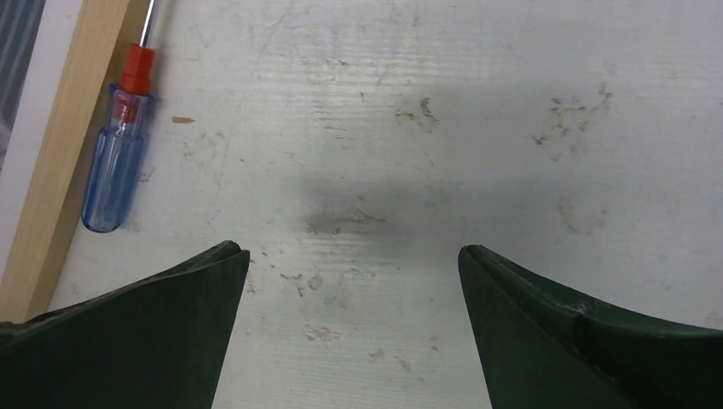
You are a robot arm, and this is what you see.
TCP approach offset of the screwdriver near [121, 141] = 63 millimetres
lateral gap from the gripper to the screwdriver near [121, 141] = Left 118 millimetres
